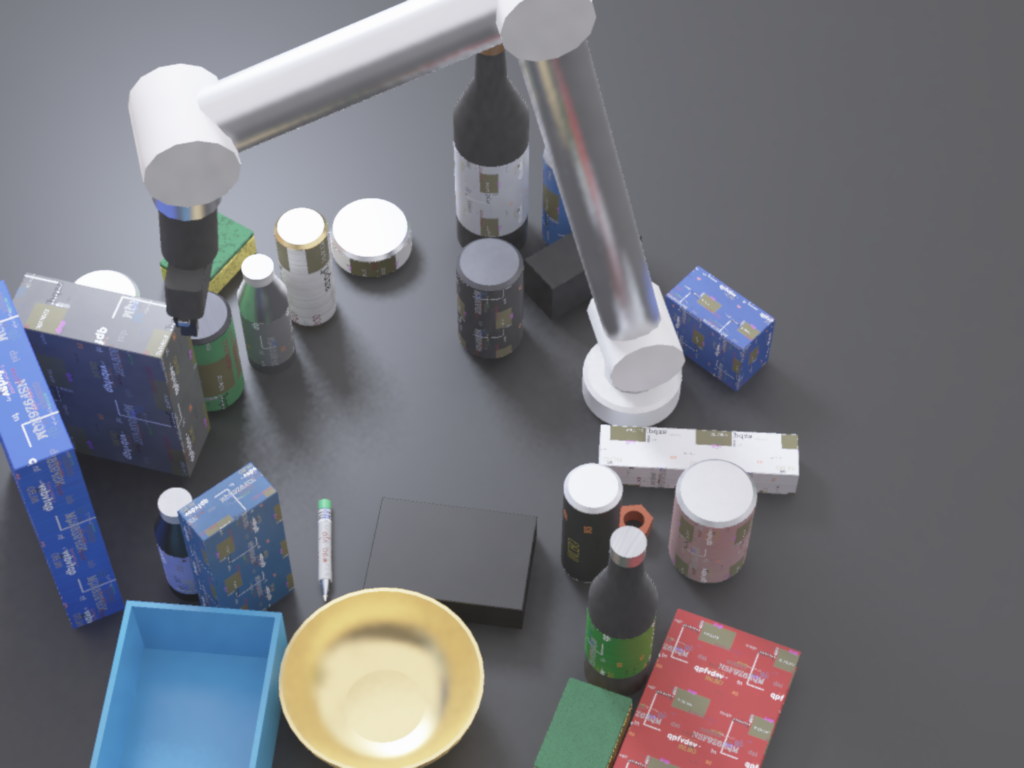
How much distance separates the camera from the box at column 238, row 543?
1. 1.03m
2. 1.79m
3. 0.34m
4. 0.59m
2
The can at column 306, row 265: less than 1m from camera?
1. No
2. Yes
1
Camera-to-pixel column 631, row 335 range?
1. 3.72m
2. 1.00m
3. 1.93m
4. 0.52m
3
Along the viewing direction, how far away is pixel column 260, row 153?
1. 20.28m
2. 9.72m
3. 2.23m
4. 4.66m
3
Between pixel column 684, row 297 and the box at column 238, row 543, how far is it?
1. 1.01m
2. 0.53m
2
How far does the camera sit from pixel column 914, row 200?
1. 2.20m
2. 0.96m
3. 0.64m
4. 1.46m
1
